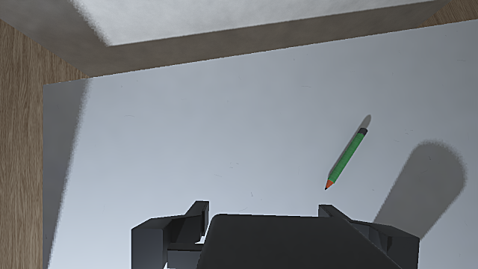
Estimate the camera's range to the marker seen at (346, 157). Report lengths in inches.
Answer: About 12.5 inches
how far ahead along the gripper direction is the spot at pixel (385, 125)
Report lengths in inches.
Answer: About 8.0 inches
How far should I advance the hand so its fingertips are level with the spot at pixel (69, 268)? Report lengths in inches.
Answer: About 5.1 inches
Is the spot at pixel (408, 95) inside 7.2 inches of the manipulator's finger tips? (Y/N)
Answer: N
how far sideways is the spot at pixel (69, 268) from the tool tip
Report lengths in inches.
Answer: Left: 11.0 inches
